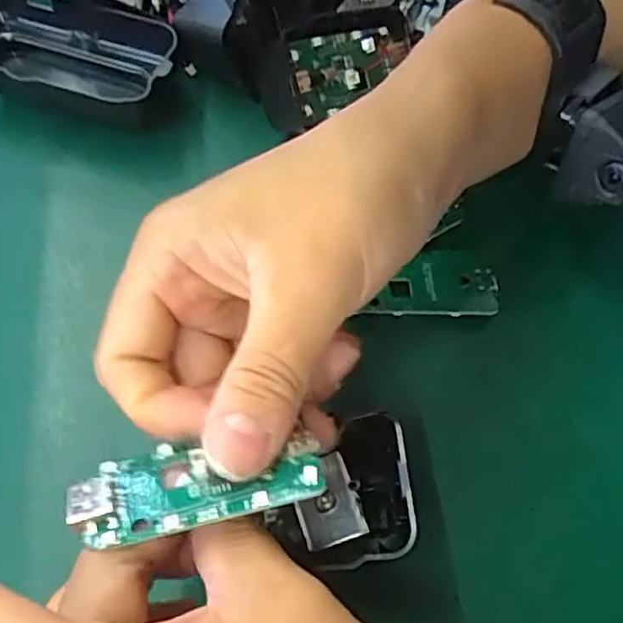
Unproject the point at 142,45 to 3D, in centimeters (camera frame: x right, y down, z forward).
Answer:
(-7.7, -12.0, 31.1)

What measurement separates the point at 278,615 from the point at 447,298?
0.149 m

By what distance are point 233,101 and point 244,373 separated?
183 millimetres

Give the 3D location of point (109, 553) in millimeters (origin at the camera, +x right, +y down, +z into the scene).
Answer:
(-48, 58, 155)

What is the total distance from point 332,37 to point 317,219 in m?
0.148

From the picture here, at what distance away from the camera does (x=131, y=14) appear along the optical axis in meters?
0.309

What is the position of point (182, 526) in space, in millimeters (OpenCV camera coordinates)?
(-31, 52, 157)

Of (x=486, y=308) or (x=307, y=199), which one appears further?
(x=486, y=308)

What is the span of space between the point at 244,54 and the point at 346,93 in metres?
0.052

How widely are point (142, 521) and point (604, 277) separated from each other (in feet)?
0.657

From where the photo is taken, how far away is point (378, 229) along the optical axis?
17.5 centimetres

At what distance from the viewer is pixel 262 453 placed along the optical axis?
163 millimetres

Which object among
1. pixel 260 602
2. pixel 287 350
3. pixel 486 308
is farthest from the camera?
pixel 486 308

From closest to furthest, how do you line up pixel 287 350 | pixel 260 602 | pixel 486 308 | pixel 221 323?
pixel 260 602 < pixel 287 350 < pixel 221 323 < pixel 486 308

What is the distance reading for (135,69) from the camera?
31.8cm

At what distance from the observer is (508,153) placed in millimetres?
255

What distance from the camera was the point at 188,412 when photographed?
17.5 centimetres

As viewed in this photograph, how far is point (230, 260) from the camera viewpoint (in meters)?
0.180

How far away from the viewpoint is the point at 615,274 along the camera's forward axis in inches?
10.55

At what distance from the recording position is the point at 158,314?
0.182m

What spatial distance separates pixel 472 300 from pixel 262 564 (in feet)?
0.462

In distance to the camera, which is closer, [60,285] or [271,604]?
[271,604]
